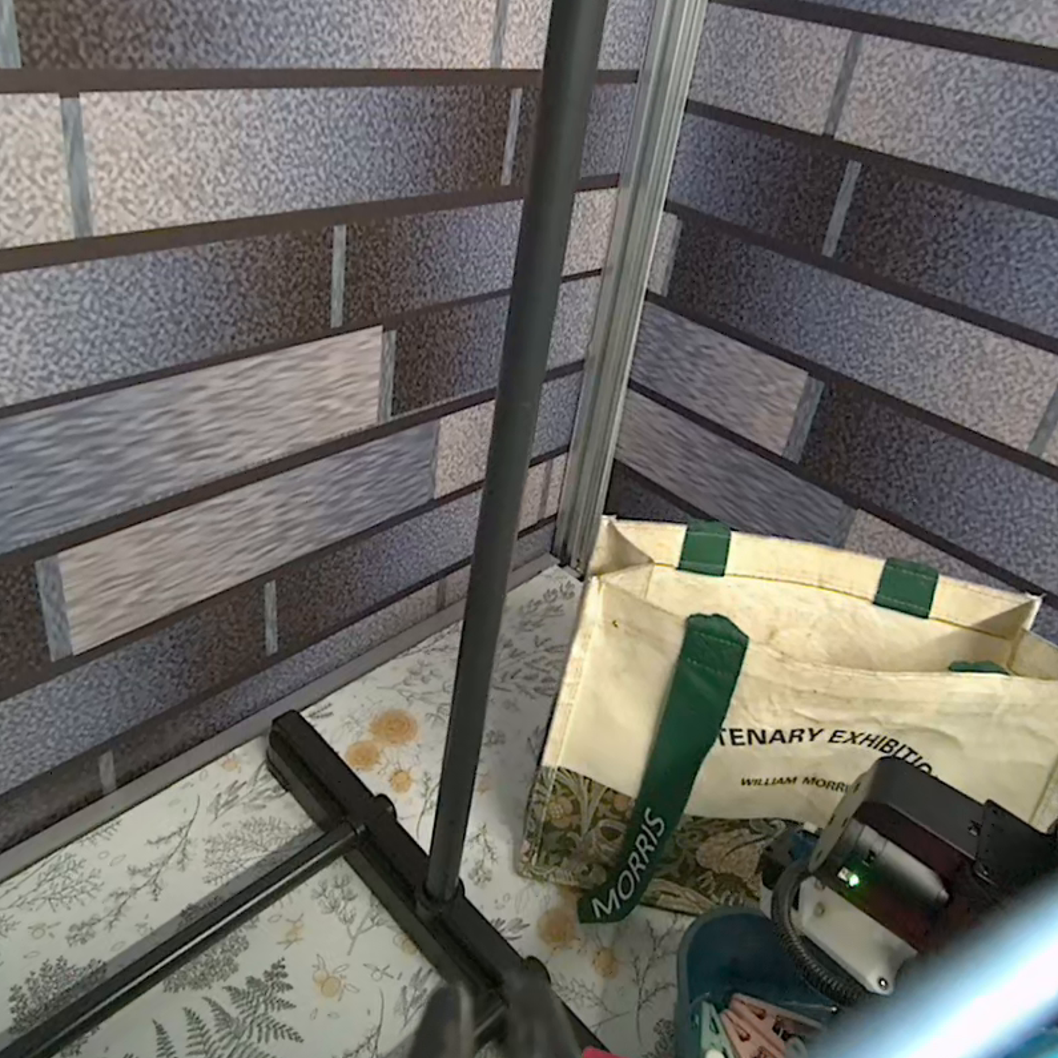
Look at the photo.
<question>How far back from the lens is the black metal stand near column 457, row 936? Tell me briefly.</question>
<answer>The black metal stand near column 457, row 936 appears at a camera distance of 0.582 m.</answer>
